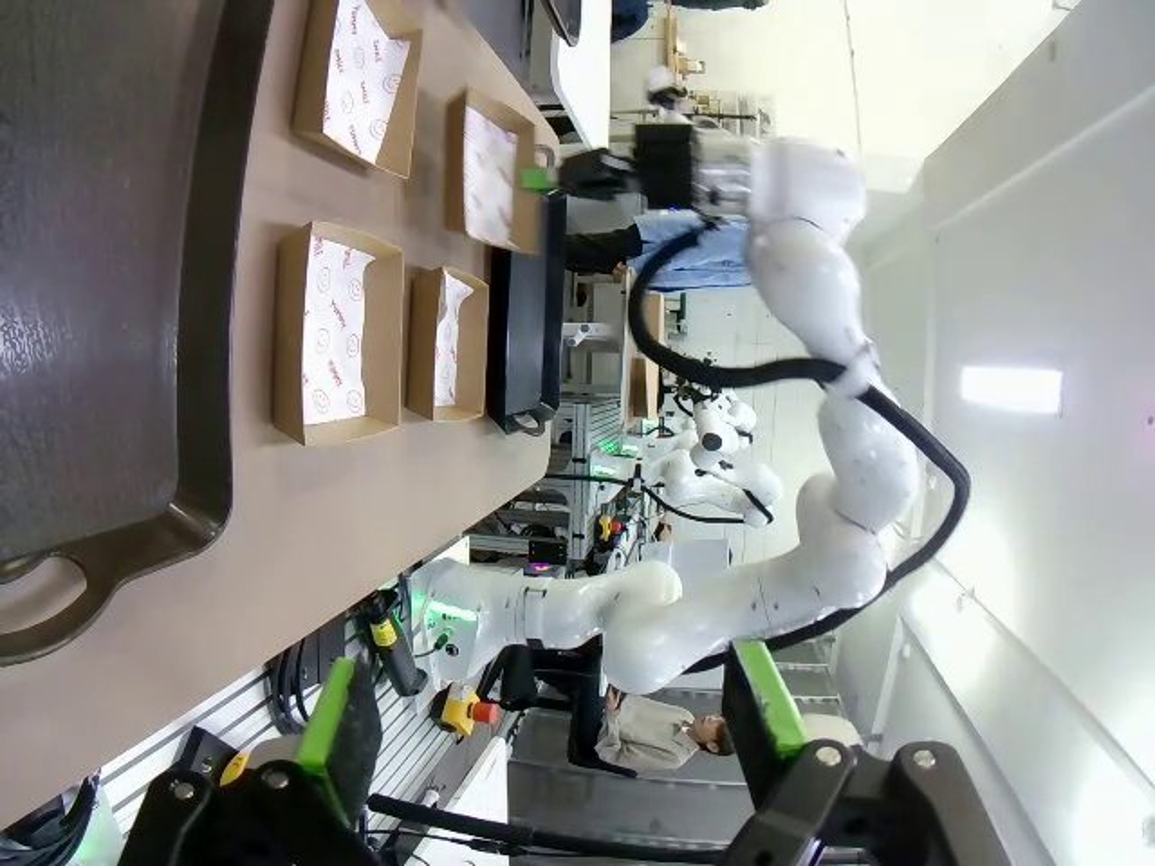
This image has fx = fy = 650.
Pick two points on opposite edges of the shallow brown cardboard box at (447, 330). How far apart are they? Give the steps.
True span ≈ 15.4 cm
Opposite edges: (445, 419), (450, 268)
Span in pixels = √((450 − 445)² + (419 − 268)²) = 151 px
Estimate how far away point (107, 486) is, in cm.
25.7
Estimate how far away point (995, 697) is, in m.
2.44
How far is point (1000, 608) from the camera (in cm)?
254.9
